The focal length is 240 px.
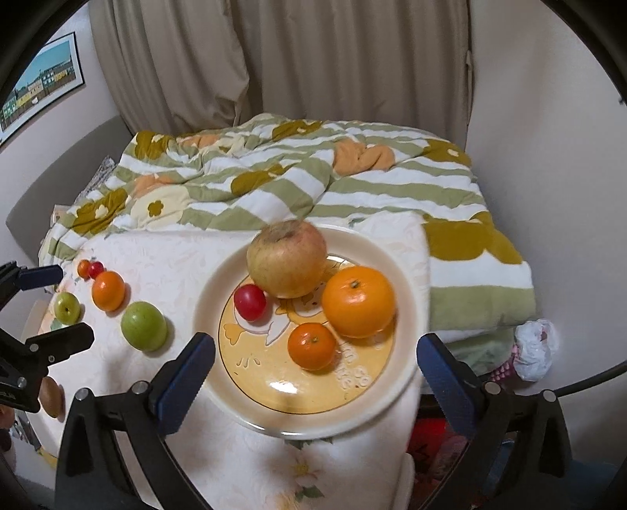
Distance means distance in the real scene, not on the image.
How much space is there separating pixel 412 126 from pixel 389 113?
14.4 cm

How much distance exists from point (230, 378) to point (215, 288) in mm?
88

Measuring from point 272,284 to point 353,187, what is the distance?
55.8 centimetres

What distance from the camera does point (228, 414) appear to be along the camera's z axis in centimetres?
13.9

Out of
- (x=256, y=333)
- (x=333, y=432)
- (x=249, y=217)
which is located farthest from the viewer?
(x=249, y=217)

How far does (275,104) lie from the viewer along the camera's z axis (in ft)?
3.599

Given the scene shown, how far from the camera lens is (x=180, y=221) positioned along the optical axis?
0.661 m

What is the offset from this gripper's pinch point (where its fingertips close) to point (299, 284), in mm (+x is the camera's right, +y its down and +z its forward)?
(-13, -24, 61)

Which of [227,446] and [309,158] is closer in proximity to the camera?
[227,446]

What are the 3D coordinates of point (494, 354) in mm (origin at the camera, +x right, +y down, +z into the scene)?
(397, 189, 393)

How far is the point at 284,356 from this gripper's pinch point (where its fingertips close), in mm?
80

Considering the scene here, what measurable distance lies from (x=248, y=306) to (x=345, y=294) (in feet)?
0.284

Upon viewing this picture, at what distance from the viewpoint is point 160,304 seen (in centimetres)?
24.6

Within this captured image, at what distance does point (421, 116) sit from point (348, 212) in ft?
3.092

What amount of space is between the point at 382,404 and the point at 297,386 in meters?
0.072

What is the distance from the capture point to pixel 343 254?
0.811 ft

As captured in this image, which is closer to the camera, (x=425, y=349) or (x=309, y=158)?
(x=425, y=349)

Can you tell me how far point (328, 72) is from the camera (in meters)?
0.918

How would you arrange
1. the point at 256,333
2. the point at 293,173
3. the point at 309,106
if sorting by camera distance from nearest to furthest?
the point at 256,333 < the point at 293,173 < the point at 309,106

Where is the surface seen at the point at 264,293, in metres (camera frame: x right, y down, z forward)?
(-0.049, 0.025, 0.234)

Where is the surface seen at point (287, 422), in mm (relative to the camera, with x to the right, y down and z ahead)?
(-19, 110, 145)

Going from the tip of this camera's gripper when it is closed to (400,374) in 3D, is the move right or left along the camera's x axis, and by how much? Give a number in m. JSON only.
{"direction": "right", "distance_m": 0.059}

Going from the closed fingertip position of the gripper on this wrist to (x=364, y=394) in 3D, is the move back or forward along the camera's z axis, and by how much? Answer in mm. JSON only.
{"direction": "forward", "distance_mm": 32}

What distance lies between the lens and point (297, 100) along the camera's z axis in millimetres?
1089

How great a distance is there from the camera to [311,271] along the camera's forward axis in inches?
7.50

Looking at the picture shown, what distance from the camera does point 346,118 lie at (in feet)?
3.672

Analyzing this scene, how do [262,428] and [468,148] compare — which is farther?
[468,148]
